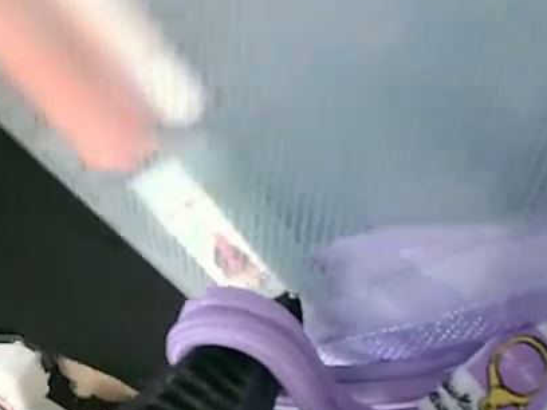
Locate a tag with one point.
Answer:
[512, 398]

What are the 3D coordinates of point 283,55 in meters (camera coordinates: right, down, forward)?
(0.003, -0.038, 0.157)

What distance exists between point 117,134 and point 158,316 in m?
0.087

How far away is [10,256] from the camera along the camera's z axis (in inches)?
10.91

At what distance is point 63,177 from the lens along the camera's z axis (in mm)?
233

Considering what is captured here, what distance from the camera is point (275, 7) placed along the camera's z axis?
0.151 metres

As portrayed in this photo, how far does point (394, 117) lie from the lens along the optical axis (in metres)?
0.154

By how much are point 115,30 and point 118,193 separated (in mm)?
68

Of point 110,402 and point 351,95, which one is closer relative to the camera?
point 351,95

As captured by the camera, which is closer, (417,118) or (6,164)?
(417,118)

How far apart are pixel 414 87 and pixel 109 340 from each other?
0.652ft

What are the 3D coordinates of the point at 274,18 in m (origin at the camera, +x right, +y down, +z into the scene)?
(0.000, -0.046, 0.152)

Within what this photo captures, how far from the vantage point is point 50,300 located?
0.932 feet

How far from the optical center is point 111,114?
0.205 meters

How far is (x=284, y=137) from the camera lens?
171mm

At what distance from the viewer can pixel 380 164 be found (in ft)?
0.535

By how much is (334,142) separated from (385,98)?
0.020 m

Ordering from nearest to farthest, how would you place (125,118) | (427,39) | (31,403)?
(427,39)
(125,118)
(31,403)
